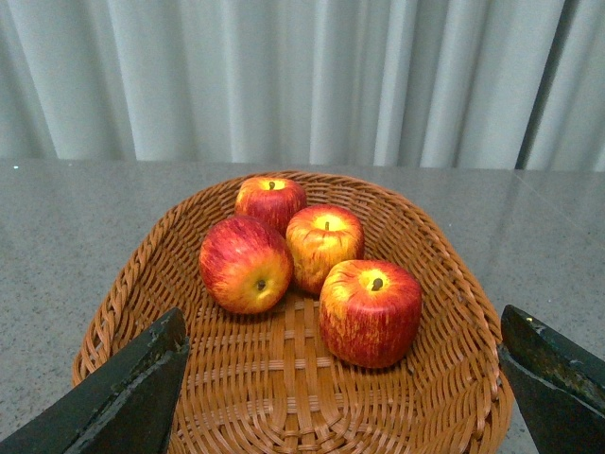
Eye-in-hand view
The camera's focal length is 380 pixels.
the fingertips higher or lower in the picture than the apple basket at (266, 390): higher
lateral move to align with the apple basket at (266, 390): 3.2 centimetres left
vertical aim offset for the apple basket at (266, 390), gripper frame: 14.3 centimetres down
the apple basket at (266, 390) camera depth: 24.6 centimetres
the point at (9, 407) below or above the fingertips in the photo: below
